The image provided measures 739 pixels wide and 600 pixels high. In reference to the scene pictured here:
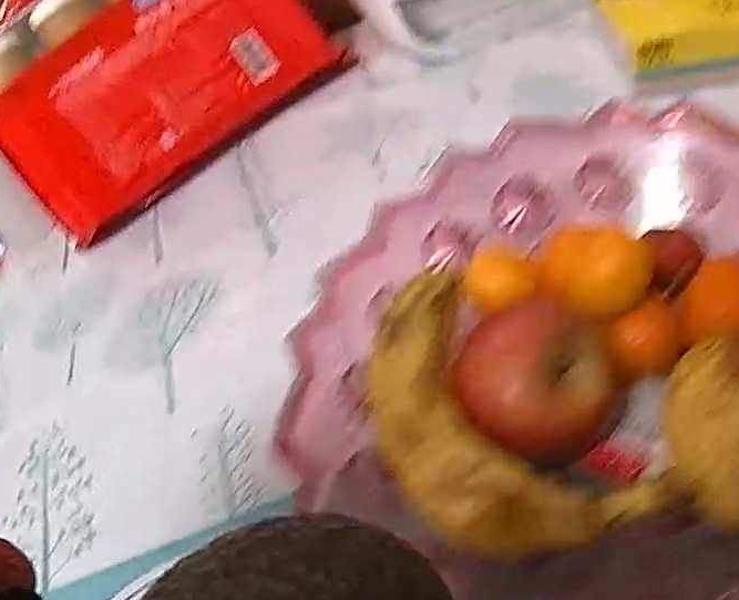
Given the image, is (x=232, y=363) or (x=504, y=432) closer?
(x=504, y=432)

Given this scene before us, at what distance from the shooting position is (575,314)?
0.255 m

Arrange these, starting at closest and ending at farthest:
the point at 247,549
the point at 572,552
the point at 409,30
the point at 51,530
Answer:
1. the point at 247,549
2. the point at 572,552
3. the point at 51,530
4. the point at 409,30

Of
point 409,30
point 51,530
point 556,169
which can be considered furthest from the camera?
point 409,30

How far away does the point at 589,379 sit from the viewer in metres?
0.243

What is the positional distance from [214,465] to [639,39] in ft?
1.214

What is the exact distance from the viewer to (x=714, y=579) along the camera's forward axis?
19.9 centimetres

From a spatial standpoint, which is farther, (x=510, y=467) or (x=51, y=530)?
(x=51, y=530)

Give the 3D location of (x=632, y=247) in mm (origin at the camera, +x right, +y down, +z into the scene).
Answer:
(102, -24, 252)

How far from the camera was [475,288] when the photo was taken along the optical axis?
11.41 inches

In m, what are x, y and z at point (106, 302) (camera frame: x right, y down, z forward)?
(-0.199, -0.003, 0.492)

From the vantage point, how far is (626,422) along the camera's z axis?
271mm

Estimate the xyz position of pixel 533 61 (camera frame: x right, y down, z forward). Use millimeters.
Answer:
(130, -190, 498)

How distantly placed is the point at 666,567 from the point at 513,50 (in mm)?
425

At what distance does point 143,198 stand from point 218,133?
0.084 metres

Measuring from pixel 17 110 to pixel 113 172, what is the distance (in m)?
0.099

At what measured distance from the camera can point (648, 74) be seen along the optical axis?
0.408m

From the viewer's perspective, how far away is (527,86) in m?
0.477

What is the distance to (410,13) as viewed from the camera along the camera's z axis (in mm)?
513

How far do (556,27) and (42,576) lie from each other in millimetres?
555

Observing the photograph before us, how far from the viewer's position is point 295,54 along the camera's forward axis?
556 mm

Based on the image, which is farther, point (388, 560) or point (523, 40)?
point (523, 40)

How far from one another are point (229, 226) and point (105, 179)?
0.417 feet
